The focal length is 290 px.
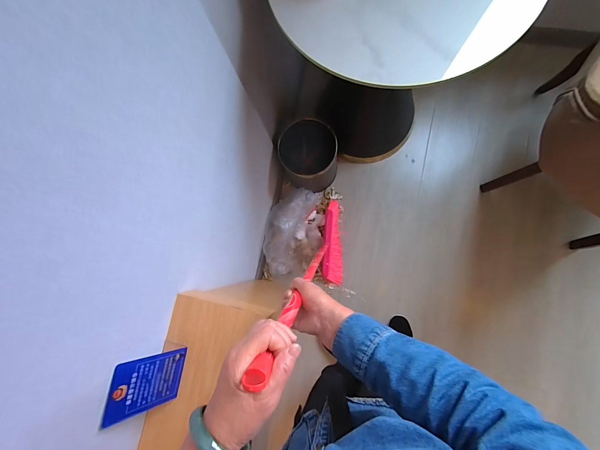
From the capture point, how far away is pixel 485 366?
1051 millimetres

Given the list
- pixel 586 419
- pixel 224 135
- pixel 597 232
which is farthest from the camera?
pixel 586 419

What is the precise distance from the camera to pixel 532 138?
3.283 ft

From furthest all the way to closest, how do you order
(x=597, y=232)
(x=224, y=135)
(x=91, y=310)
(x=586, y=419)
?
(x=586, y=419) > (x=597, y=232) > (x=224, y=135) > (x=91, y=310)

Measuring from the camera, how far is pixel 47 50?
26.9 cm

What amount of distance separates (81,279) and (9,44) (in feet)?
0.839

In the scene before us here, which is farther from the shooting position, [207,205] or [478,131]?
[478,131]

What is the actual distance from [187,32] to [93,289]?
404 mm

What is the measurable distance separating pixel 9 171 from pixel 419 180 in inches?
45.64

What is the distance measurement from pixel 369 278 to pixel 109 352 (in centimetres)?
93.8

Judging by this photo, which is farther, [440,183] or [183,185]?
[440,183]

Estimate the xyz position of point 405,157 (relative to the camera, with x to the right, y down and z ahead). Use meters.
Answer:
(0.419, -0.269, 1.156)

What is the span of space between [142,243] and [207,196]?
0.677ft

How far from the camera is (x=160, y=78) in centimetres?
42.2

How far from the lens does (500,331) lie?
1068 millimetres

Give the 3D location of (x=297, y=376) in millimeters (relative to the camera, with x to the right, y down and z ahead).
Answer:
(-11, 624, 1205)

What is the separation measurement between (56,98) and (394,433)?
47.6 cm

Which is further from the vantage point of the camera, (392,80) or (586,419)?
(586,419)

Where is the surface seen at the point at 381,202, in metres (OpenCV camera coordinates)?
(0.329, -0.091, 1.181)

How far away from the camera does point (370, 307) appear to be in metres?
1.170

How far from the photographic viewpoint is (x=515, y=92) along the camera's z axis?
101.4 centimetres

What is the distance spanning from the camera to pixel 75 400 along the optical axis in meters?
0.398

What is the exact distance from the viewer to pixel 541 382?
1012 mm
